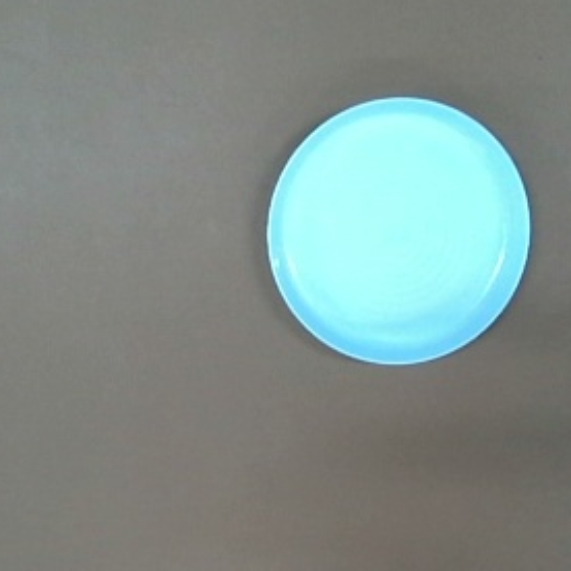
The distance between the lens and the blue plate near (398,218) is 58.0 cm.
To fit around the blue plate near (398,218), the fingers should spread 18.7 cm.
